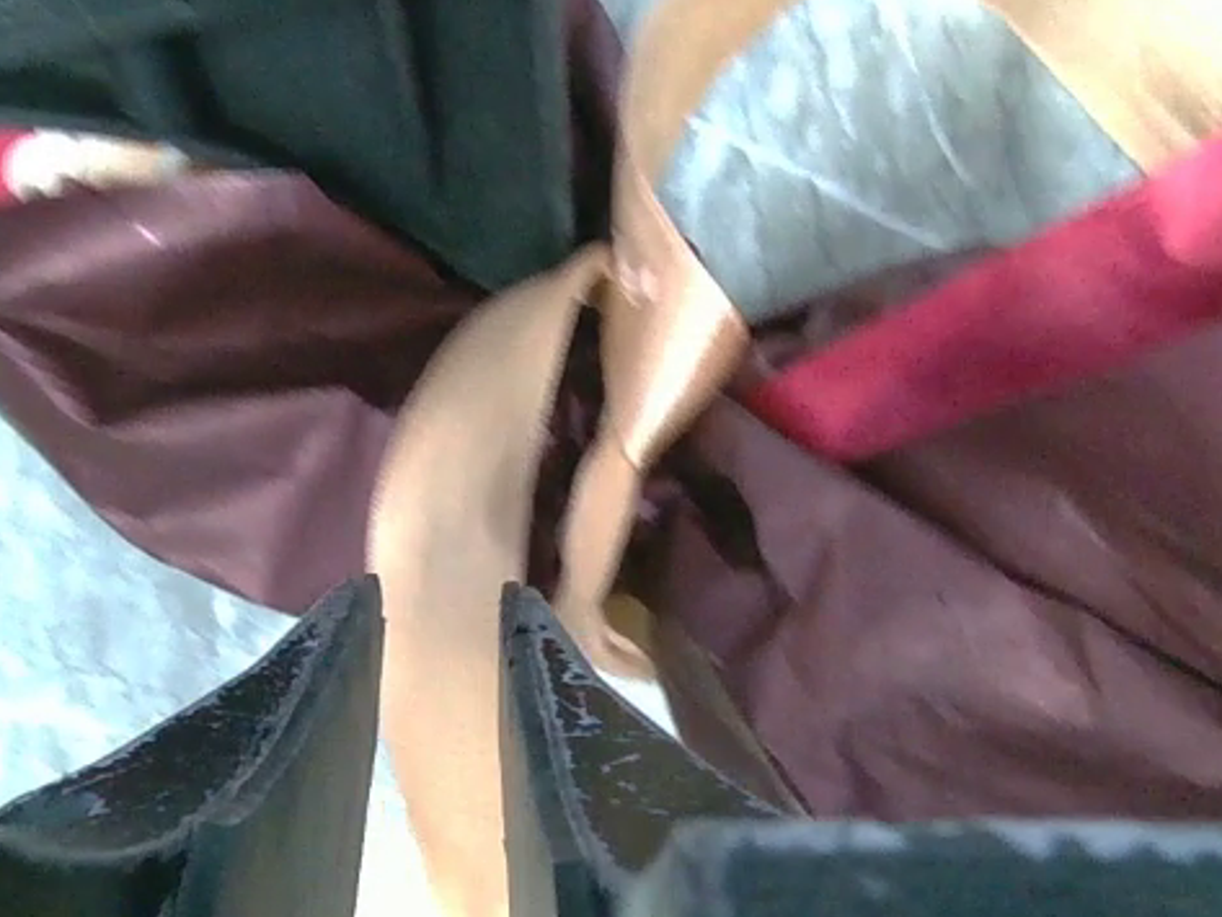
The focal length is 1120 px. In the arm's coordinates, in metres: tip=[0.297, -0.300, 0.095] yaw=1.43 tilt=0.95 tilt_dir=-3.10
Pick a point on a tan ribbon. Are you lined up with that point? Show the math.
Tan ribbon: at (1161, 76)
Going straight down, the gripper lands at: (501, 591)
Offset right in the image: about 0.110 m
Offset up in the image: about 0.092 m
Image right, in the arm's axes = (cos(yaw), sin(yaw)) = (cos(1.43), sin(1.43)) = (0.140, 0.990)
Image up, in the arm's axes = (-sin(yaw), cos(yaw)) = (-0.990, 0.140)
Move = offset right * image right + offset up * image up = 0.110 * (0.140, 0.990) + 0.092 * (-0.990, 0.140) = (-0.076, 0.122) m
Goal = tip + move = (0.297, -0.300) + (-0.076, 0.122) = (0.221, -0.178) m
Distance to move = sqrt((-0.076)^2 + 0.122^2) = 0.144 m
Lined up (within 0.02 m)? 0.144 >= 0.02, so no
